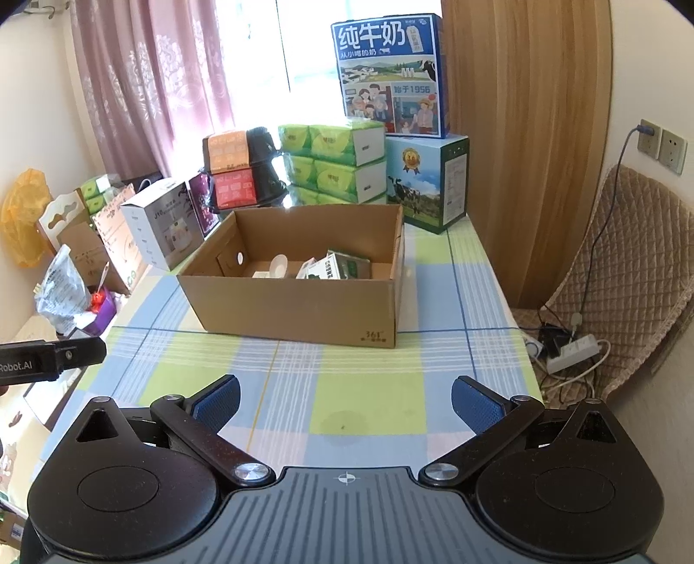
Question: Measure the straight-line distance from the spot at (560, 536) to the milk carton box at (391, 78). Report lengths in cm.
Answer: around 71.6 cm

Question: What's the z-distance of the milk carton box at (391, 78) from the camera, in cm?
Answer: around 55.0 cm

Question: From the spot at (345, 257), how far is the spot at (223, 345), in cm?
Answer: around 27.1 cm

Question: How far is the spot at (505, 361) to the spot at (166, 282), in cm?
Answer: around 71.1 cm

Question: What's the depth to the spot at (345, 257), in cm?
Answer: around 59.9 cm

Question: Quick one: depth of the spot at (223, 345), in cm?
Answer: around 51.8 cm

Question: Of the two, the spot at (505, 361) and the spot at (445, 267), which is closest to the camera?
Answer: the spot at (505, 361)

